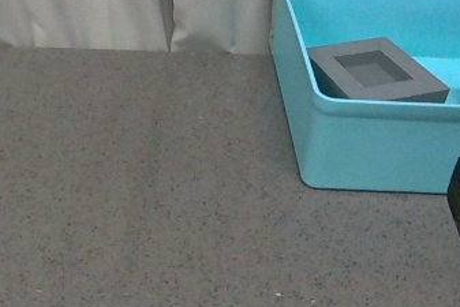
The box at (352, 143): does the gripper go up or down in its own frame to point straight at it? Down.
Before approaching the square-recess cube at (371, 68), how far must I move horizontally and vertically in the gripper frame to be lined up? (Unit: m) Right by 0.178 metres, down by 0.168 metres.
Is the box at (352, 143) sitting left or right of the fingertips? Right.
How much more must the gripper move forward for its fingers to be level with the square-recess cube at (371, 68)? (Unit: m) 0.348 metres.
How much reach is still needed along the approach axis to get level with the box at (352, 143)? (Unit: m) 0.264 metres.
